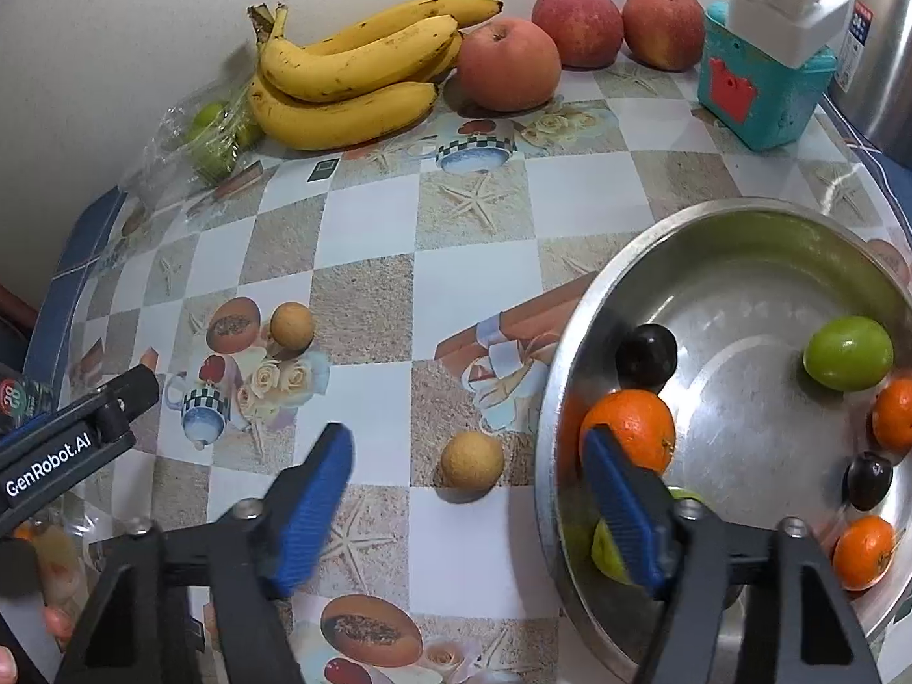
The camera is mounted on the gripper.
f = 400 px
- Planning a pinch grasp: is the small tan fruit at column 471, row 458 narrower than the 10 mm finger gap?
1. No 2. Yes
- 1.
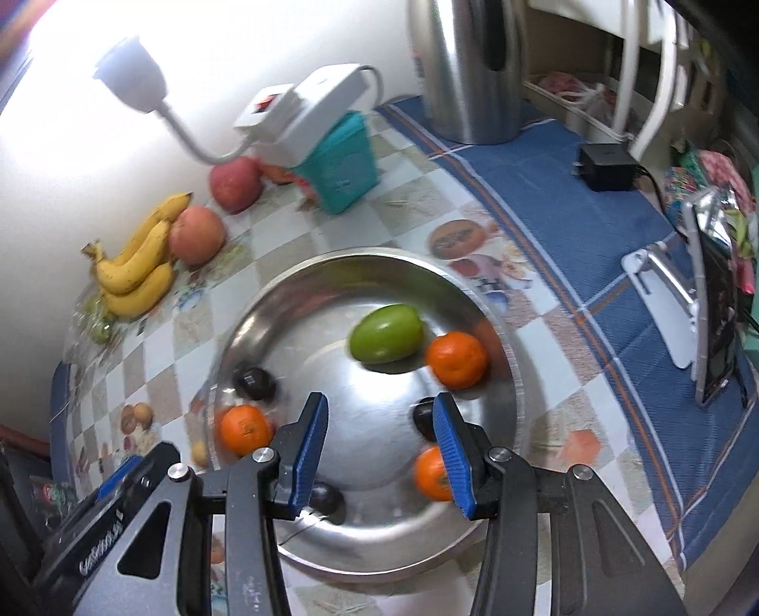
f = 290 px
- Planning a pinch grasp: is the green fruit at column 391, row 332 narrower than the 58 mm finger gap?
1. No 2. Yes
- 2.
